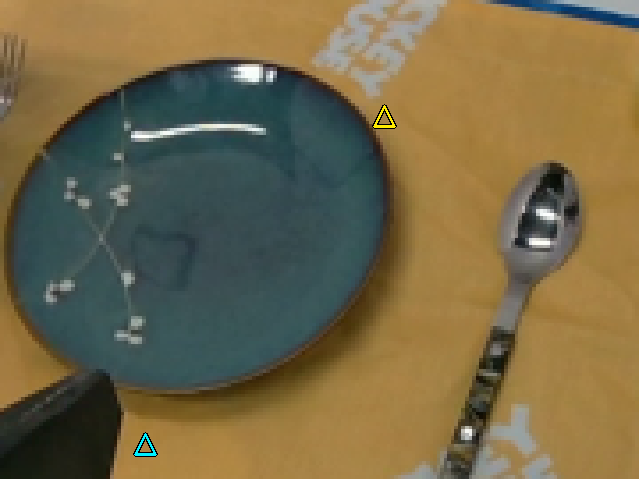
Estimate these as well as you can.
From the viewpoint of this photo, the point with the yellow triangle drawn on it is 53.2 centimetres away.
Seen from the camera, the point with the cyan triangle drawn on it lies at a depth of 44.8 centimetres.
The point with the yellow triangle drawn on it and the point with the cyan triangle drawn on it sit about 23.2 centimetres from each other.
